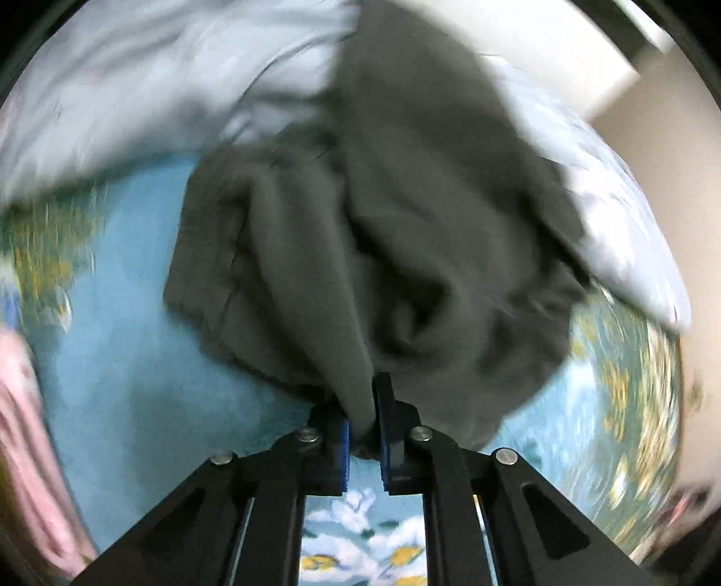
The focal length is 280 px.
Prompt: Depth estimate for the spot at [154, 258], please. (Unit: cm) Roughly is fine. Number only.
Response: 16

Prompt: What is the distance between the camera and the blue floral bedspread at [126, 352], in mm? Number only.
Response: 134

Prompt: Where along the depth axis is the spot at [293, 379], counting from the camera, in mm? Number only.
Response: 138

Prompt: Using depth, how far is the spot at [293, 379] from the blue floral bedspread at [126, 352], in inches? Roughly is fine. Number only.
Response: 5

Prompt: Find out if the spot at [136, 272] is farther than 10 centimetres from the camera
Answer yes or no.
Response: Yes

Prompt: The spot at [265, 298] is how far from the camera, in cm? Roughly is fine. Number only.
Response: 14

